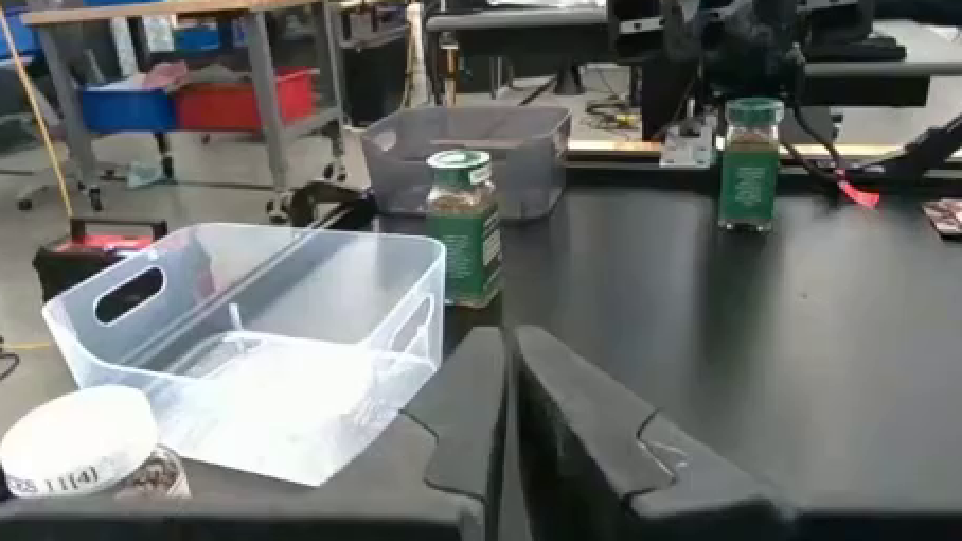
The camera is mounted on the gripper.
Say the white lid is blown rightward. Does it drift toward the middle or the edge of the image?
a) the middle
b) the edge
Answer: a)
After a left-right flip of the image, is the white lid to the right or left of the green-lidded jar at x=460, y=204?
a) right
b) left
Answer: a)
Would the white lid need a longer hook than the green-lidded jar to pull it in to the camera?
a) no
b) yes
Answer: a)
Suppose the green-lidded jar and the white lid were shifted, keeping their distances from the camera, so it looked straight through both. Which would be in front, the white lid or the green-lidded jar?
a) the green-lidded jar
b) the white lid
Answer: b)
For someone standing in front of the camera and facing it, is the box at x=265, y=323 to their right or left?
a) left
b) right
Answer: b)
